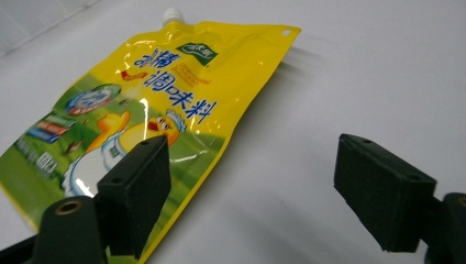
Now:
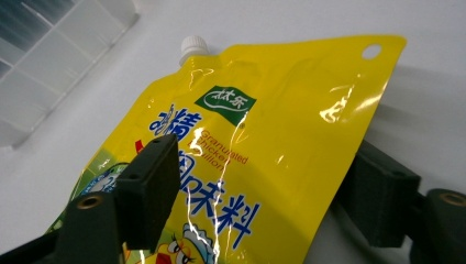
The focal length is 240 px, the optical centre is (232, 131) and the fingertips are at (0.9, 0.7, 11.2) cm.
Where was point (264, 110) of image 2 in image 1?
[223, 59]
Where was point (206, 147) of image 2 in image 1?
[183, 73]
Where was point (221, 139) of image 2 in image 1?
[193, 70]
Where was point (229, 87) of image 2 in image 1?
[200, 43]
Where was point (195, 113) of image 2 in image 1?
[175, 54]
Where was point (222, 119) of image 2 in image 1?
[195, 59]
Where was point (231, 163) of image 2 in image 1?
[199, 84]
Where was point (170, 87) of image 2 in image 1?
[153, 39]
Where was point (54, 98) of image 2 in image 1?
[20, 38]
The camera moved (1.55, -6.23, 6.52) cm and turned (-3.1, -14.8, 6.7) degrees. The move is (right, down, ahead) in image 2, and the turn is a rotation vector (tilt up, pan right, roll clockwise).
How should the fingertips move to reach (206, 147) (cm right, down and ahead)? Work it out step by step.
Same point in image 1: (183, 73)
Lens distortion: small
Without the rotation = (183, 73) rotated by (3.1, 14.8, -6.7) degrees = (238, 63)
Shift in y = 63 - 147 = -84 px
Pixels from centre = 63 - 131 = -68 px
Depth = (focal length × move down - pixels from centre × move ahead) / shift = (240 × (-6.23) - (-68) × 6.52) / (-84) = (-1495.2 - (-443.36)) / (-84) = -1051.84 / (-84) = 12.5 cm
Right of the camera = (x - centre x) × depth / focal length = (206 - 232) × 12.5 / 240 = -1.4 cm
Down from the camera = (y - centre y) × depth / focal length = (147 - 131) × 12.5 / 240 = 0.8 cm
Offset = (right, down, depth) - fingertips = (-1.4, 0.8, 12.5) - (0.9, 0.7, 11.2) = (-2.3, 0.1, 1.3) cm
Between the fingers? maybe
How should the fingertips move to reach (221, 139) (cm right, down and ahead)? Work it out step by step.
Same point in image 1: (193, 70)
Lens distortion: small
Without the rotation = (193, 70) rotated by (3.1, 14.8, -6.7) degrees = (248, 58)
Shift in y = 58 - 139 = -81 px
Pixels from centre = 58 - 131 = -73 px
Depth = (focal length × move down - pixels from centre × move ahead) / shift = (240 × (-6.23) - (-73) × 6.52) / (-81) = (-1495.2 - (-475.96)) / (-81) = -1019.24 / (-81) = 12.6 cm
Right of the camera = (x - centre x) × depth / focal length = (221 - 232) × 12.6 / 240 = -0.6 cm
Down from the camera = (y - centre y) × depth / focal length = (139 - 131) × 12.6 / 240 = 0.4 cm
Offset = (right, down, depth) - fingertips = (-0.6, 0.4, 12.6) - (0.9, 0.7, 11.2) = (-1.5, -0.3, 1.4) cm
Between the fingers? maybe
